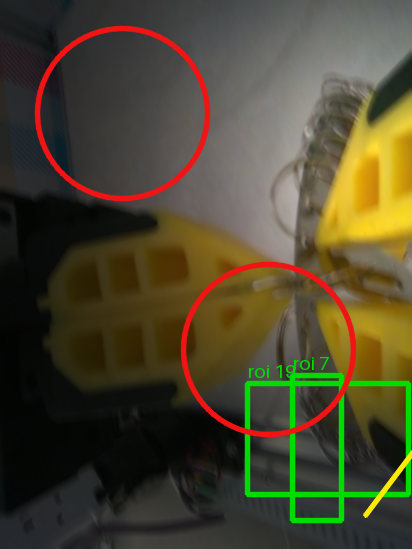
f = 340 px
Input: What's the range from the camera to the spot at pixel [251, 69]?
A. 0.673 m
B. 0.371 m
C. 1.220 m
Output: B.
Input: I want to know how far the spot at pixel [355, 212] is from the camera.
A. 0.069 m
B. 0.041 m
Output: A.
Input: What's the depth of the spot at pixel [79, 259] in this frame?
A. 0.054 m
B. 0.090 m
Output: B.
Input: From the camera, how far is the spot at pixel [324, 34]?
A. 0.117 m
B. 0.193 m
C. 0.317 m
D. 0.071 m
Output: C.
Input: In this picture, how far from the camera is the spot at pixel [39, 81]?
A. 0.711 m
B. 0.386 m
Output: A.
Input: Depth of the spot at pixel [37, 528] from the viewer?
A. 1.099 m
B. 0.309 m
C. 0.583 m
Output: B.
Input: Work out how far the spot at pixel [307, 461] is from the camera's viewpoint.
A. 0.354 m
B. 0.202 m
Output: A.
